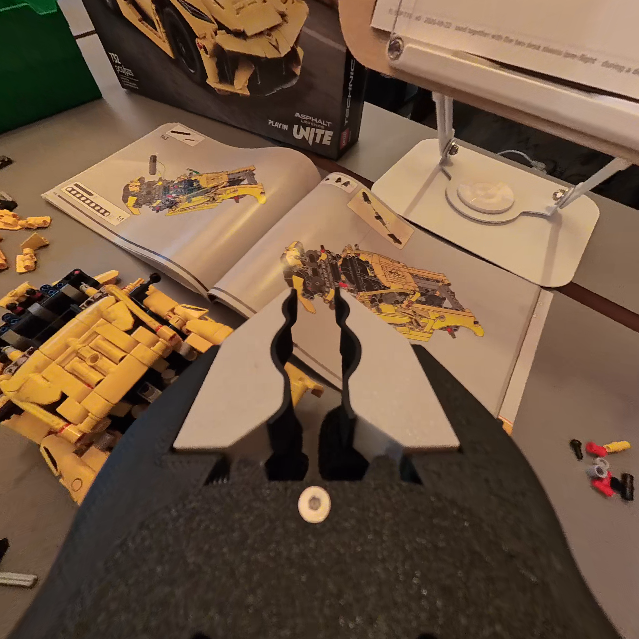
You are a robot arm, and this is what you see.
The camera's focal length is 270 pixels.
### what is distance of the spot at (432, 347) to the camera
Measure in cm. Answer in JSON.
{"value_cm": 22.7}

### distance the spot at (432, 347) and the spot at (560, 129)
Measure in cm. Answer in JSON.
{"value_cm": 16.6}

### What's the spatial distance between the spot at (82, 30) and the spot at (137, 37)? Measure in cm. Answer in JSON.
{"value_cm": 37.0}

